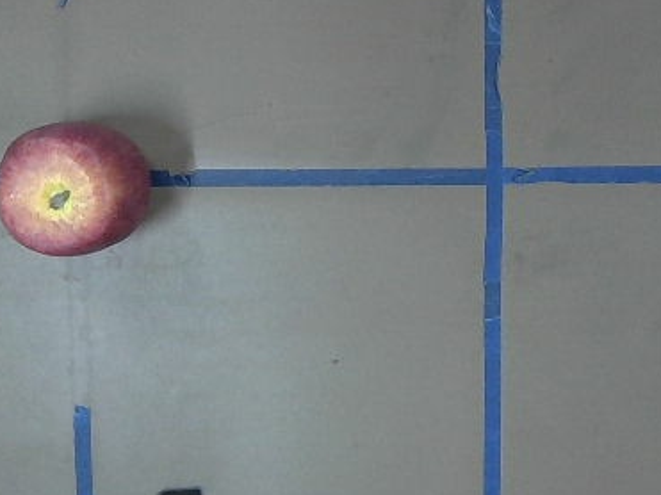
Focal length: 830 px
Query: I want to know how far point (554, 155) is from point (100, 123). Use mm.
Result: 266 millimeters
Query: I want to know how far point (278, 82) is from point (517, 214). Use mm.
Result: 159 millimeters
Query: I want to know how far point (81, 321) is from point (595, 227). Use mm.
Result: 310 millimeters
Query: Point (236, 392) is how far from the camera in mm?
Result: 506 millimeters
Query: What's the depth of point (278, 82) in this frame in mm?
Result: 480 millimeters
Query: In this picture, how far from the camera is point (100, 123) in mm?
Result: 494 millimeters
